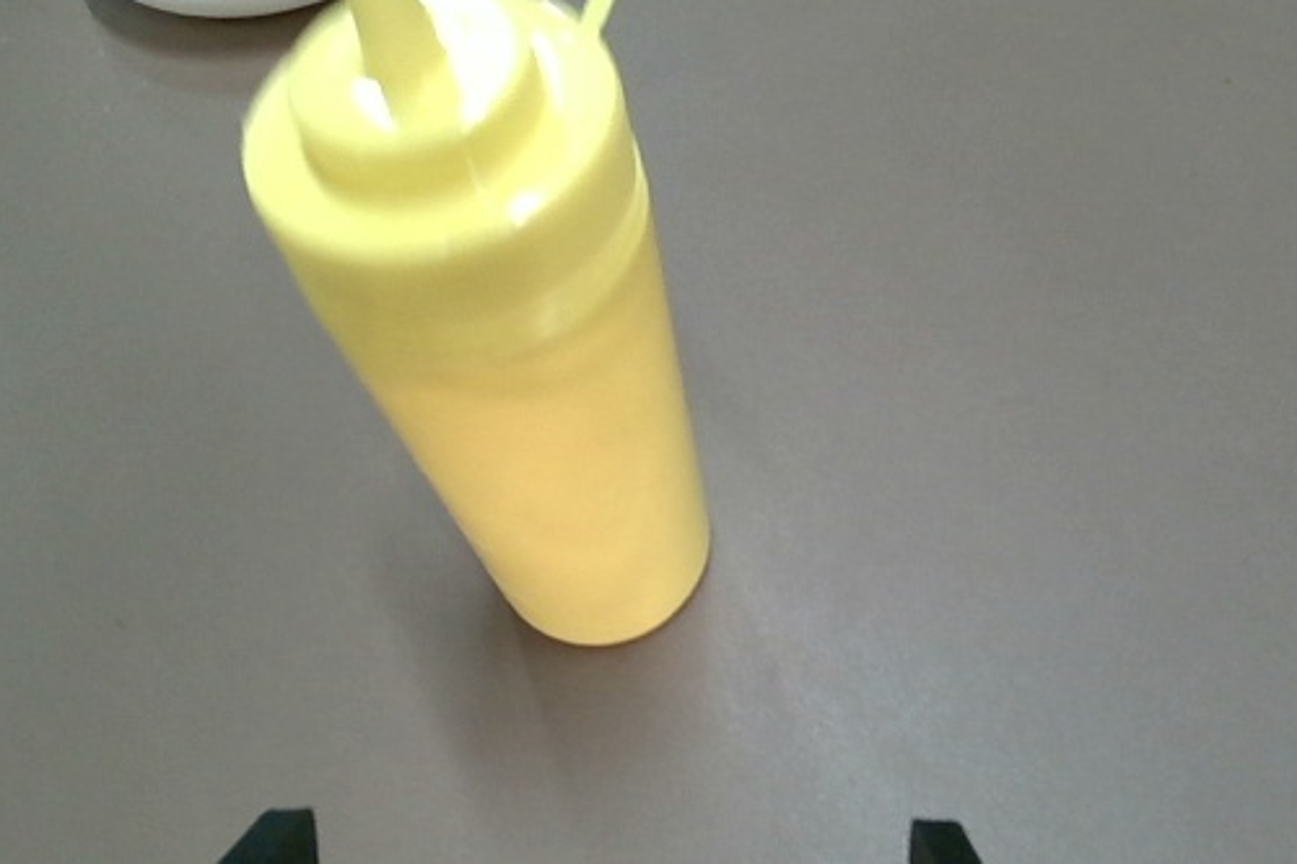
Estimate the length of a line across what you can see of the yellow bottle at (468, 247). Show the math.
Real size: about 5.9 cm
Edge pixels: (287, 261), (654, 233)
Apparent size = sqrt((654 - 287)^2 + (261 - 233)^2) = 368 px
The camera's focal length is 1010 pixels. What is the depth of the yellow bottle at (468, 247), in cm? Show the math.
Depth = focal length * real size / apparent size = 1010 * 5.9 / 368 = 16.2 cm
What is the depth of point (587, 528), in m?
0.22
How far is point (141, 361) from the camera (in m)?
0.35
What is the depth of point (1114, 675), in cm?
26.5
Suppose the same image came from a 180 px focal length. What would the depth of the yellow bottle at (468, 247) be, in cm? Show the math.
Depth = focal length * real size / apparent size = 180 * 5.9 / 368 = 2.9 cm
